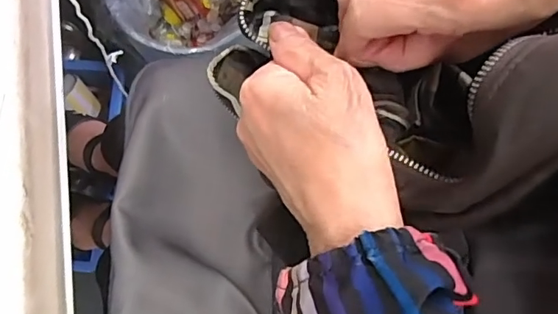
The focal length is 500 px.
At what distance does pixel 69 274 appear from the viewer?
1.112 feet

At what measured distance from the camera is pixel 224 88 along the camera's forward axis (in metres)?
0.297

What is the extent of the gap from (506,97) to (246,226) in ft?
0.825

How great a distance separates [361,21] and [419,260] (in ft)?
0.335

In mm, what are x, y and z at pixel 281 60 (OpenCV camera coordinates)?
(1, -47, 243)

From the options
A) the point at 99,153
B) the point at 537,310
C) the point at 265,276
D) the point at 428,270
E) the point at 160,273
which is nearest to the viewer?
the point at 428,270

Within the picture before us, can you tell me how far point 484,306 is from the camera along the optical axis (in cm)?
31.9

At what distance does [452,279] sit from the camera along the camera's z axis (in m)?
0.183

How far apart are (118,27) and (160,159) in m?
0.408

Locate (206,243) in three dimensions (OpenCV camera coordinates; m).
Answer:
(-0.060, 0.069, 0.402)

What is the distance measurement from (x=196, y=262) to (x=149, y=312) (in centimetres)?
5.2

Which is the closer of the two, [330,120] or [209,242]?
[330,120]

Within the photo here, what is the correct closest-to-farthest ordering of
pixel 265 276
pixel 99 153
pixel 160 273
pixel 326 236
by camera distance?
pixel 326 236, pixel 160 273, pixel 265 276, pixel 99 153

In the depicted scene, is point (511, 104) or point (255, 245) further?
point (255, 245)

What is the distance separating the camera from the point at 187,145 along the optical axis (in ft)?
1.272

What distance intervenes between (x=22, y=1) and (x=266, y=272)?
0.887 ft

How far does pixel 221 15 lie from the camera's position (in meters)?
0.871

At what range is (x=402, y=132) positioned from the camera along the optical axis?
263 mm

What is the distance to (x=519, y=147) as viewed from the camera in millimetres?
199

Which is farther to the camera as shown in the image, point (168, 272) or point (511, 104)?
point (168, 272)

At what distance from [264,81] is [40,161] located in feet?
0.449

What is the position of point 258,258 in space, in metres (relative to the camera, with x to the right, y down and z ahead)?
(-0.019, 0.082, 0.413)

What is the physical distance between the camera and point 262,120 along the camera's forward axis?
0.229m
